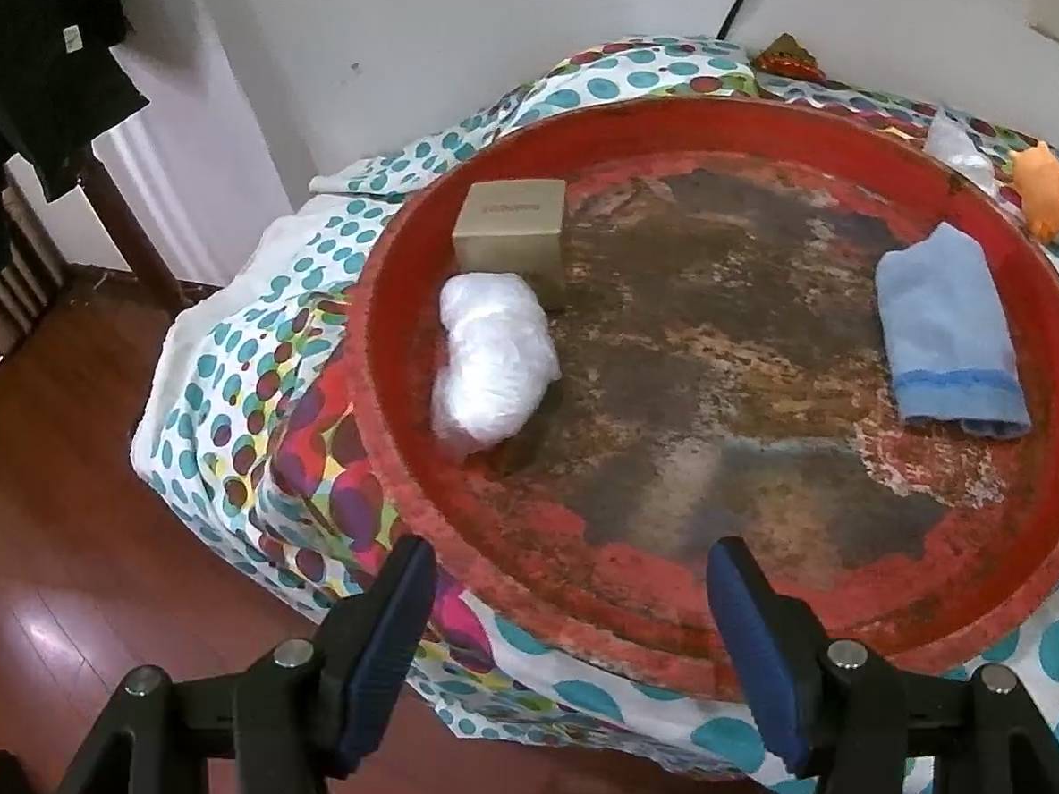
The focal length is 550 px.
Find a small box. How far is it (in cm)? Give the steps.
Pixel: (510, 228)
Edge pixels: (452, 243), (561, 246)
Apparent size = sqrt((561 - 452)^2 + (246 - 243)^2) = 109 px
Physical size ≈ 4.5 cm
Distance from the camera = focal length * physical size / apparent size = 550 * 4.5 / 109 = 22.7 cm
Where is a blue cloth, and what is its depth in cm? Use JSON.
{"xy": [945, 335], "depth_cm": 18.2}
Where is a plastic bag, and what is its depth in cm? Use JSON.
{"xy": [493, 361], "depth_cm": 18.0}
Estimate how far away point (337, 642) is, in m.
0.076
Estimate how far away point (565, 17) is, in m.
0.460
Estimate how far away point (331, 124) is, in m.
0.669
